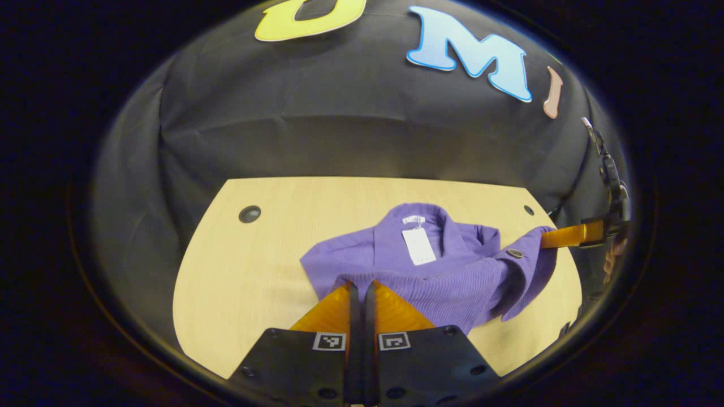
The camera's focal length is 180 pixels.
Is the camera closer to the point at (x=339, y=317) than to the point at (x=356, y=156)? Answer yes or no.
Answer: Yes
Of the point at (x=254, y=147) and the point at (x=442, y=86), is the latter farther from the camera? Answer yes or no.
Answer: No
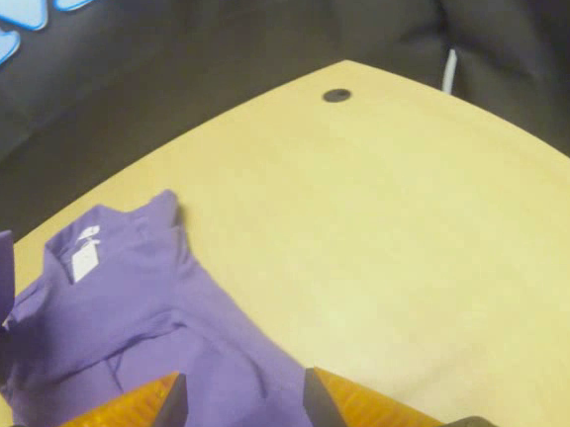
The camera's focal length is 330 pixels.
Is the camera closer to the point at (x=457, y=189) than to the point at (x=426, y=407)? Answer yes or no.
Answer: No
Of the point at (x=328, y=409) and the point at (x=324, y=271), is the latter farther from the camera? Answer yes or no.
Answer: Yes
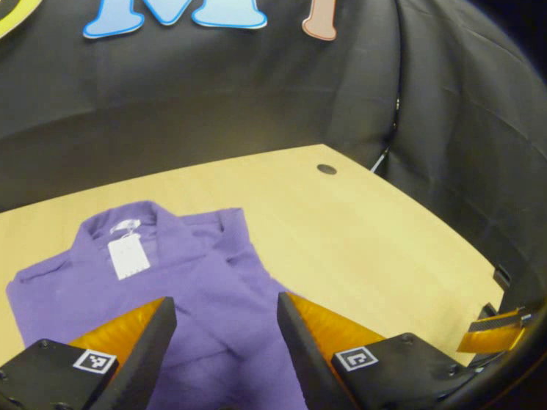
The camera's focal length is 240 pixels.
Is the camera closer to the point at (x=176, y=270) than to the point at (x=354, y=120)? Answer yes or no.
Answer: Yes
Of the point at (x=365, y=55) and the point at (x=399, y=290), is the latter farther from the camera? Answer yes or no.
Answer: No
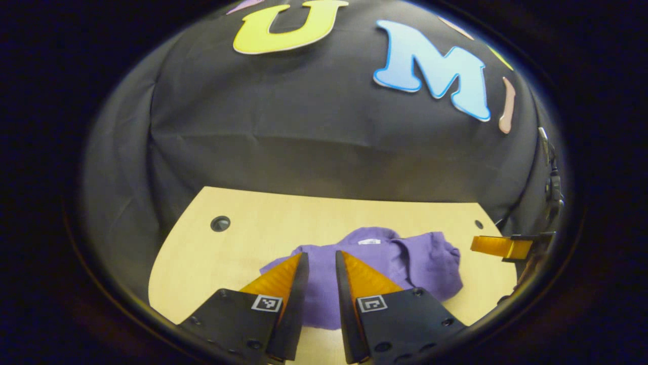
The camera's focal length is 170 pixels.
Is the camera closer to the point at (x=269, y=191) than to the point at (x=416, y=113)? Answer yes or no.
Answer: No
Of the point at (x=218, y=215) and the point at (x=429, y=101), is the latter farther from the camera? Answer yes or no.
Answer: No
